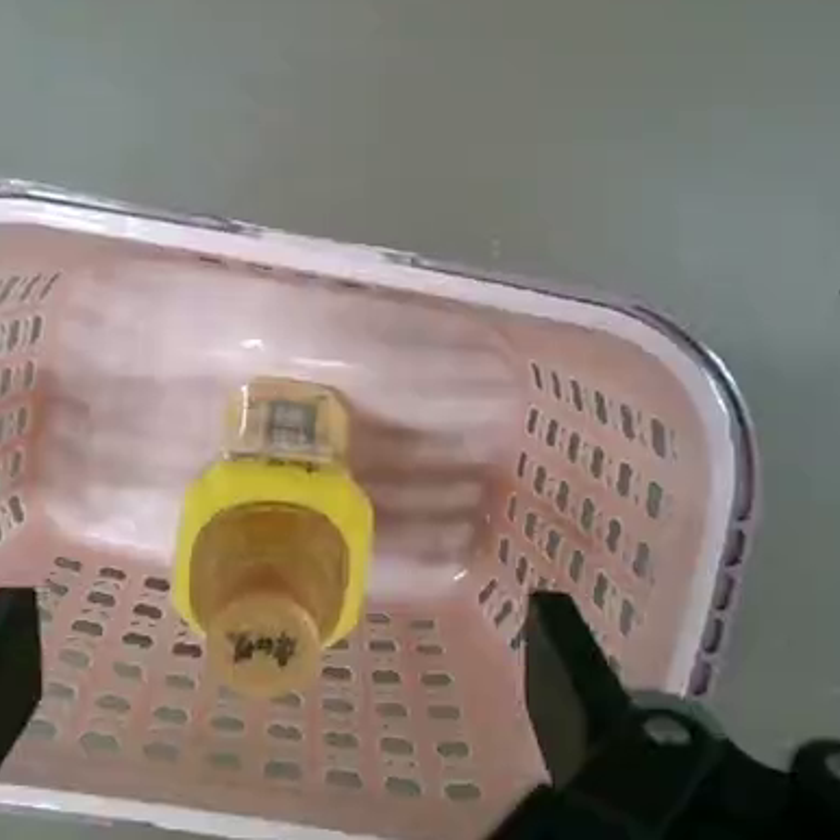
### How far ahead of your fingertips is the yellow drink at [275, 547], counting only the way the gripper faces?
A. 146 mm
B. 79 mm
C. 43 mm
B

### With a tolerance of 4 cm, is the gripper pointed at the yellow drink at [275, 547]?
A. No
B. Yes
B

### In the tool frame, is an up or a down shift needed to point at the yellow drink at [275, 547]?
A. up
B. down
B

